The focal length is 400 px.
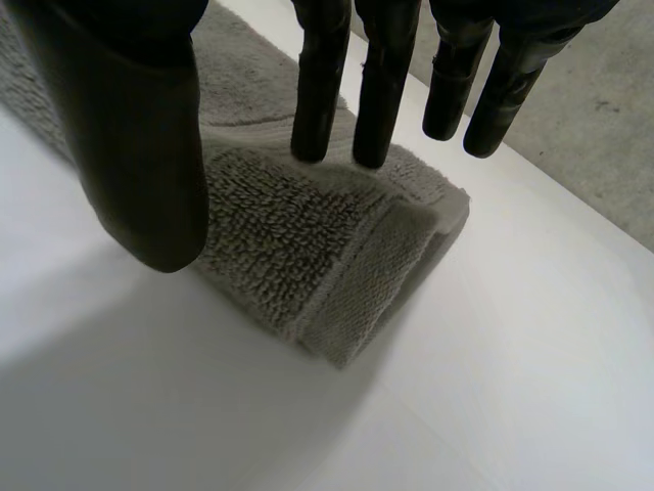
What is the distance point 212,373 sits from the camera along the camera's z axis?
199mm

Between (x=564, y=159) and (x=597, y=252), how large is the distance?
15.1cm

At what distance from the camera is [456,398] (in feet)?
0.840

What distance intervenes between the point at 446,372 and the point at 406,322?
41mm

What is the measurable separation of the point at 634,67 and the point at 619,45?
32 mm

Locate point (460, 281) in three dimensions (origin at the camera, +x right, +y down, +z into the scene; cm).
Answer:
(11.2, 3.2, 33.0)

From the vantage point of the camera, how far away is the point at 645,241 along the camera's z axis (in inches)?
21.45

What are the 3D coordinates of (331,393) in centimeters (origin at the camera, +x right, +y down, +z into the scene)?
(0.4, 8.3, 22.0)

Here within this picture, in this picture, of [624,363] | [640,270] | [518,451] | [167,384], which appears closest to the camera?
[167,384]

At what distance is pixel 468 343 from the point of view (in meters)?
0.290

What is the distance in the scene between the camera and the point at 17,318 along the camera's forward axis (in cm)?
17.6

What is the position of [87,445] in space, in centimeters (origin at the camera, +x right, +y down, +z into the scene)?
(-9.6, 8.2, 16.1)

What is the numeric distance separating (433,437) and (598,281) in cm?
31.5

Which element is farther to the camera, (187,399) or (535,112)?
(535,112)

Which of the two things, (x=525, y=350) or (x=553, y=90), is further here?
(x=553, y=90)

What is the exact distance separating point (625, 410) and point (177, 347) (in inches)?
13.38

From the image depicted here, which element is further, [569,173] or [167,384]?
[569,173]

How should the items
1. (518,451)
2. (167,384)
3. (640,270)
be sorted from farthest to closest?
(640,270) > (518,451) > (167,384)

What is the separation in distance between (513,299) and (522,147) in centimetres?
32.0

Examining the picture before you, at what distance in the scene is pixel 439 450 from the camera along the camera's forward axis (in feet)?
0.741

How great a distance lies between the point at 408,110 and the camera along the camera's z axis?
0.494 meters

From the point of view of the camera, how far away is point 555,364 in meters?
0.317

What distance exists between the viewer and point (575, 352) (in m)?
0.337
